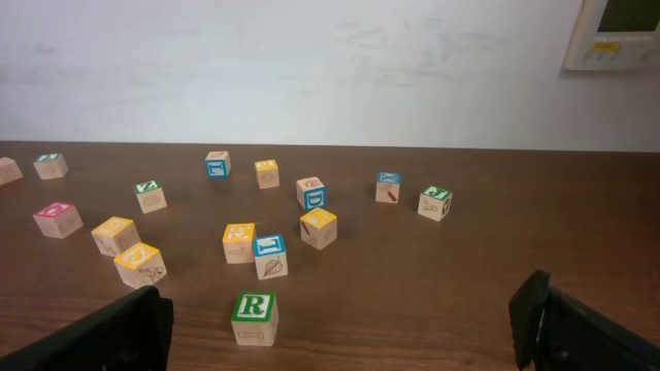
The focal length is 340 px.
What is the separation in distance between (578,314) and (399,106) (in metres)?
0.549

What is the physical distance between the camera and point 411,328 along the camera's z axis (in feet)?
0.936

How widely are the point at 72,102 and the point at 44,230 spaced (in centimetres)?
34.5

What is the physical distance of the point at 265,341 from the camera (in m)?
0.269

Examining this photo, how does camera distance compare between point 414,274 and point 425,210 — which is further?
point 425,210

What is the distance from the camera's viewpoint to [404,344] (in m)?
0.272

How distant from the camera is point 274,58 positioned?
1.850 feet

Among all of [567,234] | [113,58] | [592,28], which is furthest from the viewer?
[113,58]

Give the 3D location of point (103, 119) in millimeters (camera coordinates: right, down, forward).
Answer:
(-431, -126, 640)

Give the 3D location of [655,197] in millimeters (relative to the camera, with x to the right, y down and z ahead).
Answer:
(459, 18, 464)

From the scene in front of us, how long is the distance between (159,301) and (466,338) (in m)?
0.266

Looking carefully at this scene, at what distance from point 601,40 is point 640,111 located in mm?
163

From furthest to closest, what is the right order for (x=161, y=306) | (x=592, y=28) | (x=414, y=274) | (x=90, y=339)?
1. (x=592, y=28)
2. (x=414, y=274)
3. (x=161, y=306)
4. (x=90, y=339)

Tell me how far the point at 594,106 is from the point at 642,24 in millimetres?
128

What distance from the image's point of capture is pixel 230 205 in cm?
45.8

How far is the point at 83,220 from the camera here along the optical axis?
0.430m

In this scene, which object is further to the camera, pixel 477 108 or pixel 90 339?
pixel 477 108

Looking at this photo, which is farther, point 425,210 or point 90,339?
point 425,210

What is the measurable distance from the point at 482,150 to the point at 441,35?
218 mm

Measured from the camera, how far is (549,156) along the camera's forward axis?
58.3 centimetres

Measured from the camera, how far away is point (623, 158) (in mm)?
575

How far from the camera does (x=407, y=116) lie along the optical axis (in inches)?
23.55

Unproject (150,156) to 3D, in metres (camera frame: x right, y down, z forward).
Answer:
(-0.320, -0.051, 0.603)
